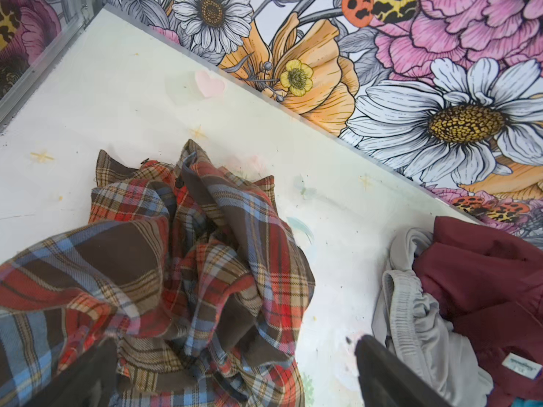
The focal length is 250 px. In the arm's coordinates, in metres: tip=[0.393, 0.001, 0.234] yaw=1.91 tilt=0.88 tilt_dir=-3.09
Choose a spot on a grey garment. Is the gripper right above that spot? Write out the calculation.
Grey garment: at (411, 328)
Going straight down, the gripper lands at: (192, 336)
Error right in the image ~ 0.338 m
Error up in the image ~ -0.007 m (measured in the arm's xy plane; from this camera angle, the point appears above the landing spot)
Image right, in the arm's axes = (cos(yaw), sin(yaw)) = (cos(1.91), sin(1.91)) = (-0.333, 0.943)
Image up, in the arm's axes = (-sin(yaw), cos(yaw)) = (-0.943, -0.333)
Move = error right * image right + error up * image up = 0.338 * (-0.333, 0.943) + (-0.007) * (-0.943, -0.333) = (-0.106, 0.321) m
New position = tip + move = (0.393, 0.001) + (-0.106, 0.321) = (0.287, 0.322) m
Distance to move = sqrt((-0.106)**2 + 0.321**2) = 0.338 m
Lined up (within 0.02 m)? 0.338 >= 0.02, so no
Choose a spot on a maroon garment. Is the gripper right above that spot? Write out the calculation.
Maroon garment: at (506, 293)
Going straight down, the gripper lands at: (192, 336)
Error right in the image ~ 0.421 m
Error up in the image ~ 0.035 m
Image right, in the arm's axes = (cos(yaw), sin(yaw)) = (cos(1.91), sin(1.91)) = (-0.333, 0.943)
Image up, in the arm's axes = (-sin(yaw), cos(yaw)) = (-0.943, -0.333)
Move = error right * image right + error up * image up = 0.421 * (-0.333, 0.943) + 0.035 * (-0.943, -0.333) = (-0.173, 0.385) m
New position = tip + move = (0.393, 0.001) + (-0.173, 0.385) = (0.220, 0.386) m
Distance to move = sqrt((-0.173)**2 + 0.385**2) = 0.422 m
Lined up (within 0.02 m)? 0.422 >= 0.02, so no
